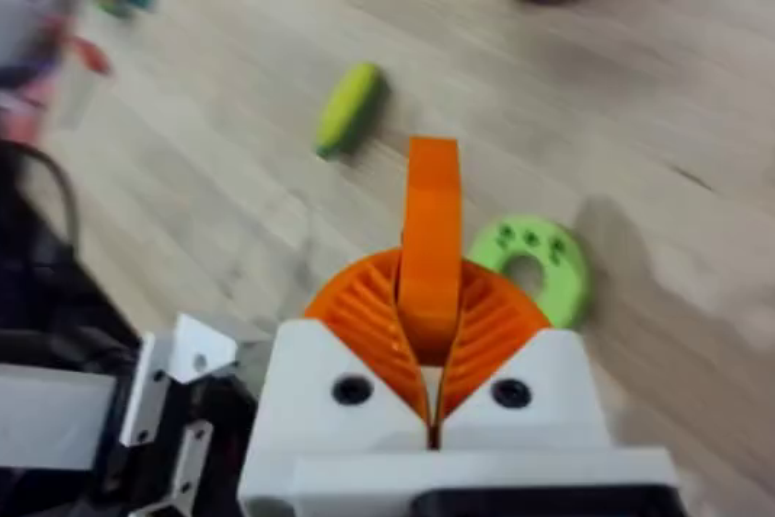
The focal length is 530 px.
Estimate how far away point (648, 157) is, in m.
0.360
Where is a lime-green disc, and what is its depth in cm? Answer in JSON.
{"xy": [534, 262], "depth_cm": 39.3}
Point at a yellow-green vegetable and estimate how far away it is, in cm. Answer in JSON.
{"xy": [347, 106], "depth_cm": 46.1}
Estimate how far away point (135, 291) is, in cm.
65.7
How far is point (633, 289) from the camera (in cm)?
35.8
